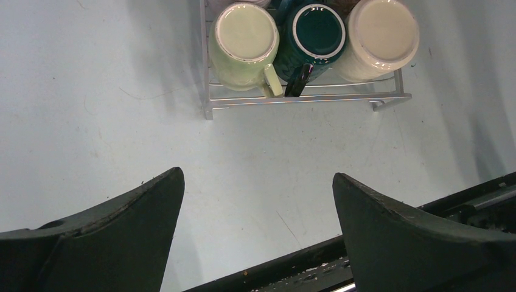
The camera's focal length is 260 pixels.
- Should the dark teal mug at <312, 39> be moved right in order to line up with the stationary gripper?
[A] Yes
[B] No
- [B]
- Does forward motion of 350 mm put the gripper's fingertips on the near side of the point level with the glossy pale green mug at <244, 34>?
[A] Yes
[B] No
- [B]
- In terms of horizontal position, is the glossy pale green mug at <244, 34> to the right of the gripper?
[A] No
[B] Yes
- [A]
